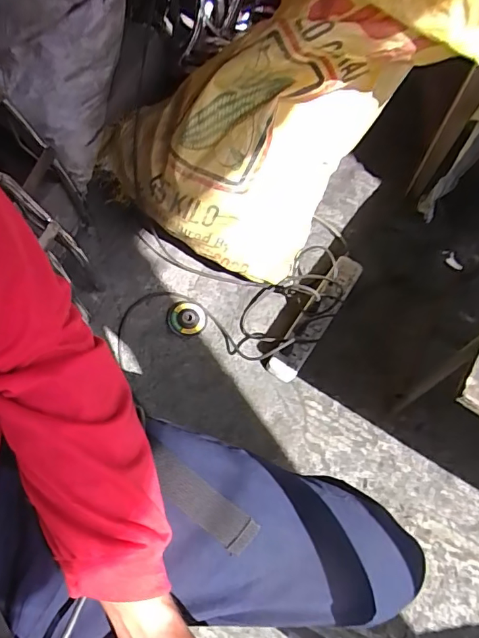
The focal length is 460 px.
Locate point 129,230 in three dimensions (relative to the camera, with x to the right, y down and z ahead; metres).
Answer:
(-0.274, -0.201, 1.119)

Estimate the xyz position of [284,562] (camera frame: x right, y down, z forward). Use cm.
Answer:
(3.5, 19.8, 35.2)

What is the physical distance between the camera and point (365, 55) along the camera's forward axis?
0.874m

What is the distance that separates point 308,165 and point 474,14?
0.324 m

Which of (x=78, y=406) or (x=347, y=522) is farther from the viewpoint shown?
(x=347, y=522)

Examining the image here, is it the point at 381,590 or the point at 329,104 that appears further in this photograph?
the point at 329,104

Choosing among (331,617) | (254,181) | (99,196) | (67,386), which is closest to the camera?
(67,386)

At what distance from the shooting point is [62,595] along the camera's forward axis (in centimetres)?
32.3

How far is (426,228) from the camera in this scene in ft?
4.258

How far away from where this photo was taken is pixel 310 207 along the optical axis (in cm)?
109.2

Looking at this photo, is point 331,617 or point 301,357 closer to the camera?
point 331,617

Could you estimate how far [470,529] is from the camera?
3.059 ft

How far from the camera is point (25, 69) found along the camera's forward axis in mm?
852

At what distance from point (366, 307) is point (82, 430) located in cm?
94.9

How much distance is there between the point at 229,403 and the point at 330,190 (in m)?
0.651

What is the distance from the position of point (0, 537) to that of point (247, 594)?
7.86 inches

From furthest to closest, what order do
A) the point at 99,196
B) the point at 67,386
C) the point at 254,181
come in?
the point at 99,196, the point at 254,181, the point at 67,386

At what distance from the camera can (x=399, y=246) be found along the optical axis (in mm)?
1243

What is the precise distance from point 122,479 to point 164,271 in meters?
0.824

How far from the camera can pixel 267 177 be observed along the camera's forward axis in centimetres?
98.1

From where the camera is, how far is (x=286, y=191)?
40.98 inches

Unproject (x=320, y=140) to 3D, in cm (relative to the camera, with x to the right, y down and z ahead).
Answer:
(14.1, -33.1, 100.0)

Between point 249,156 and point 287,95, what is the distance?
119mm
